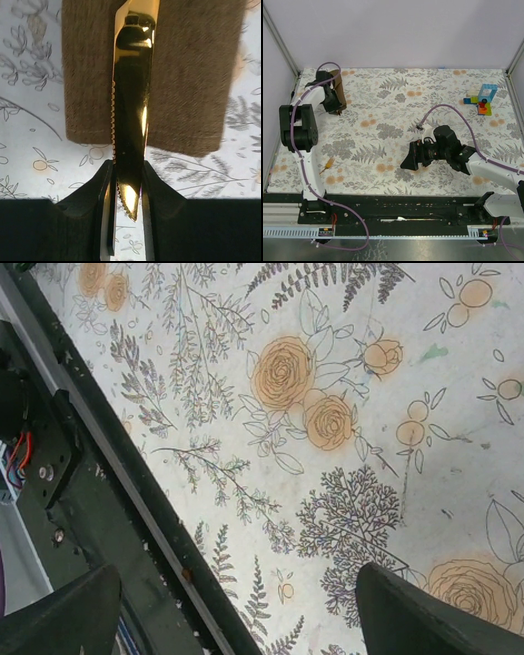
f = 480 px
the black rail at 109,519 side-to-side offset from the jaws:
98 millimetres to the left.
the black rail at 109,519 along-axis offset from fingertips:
147 millimetres.
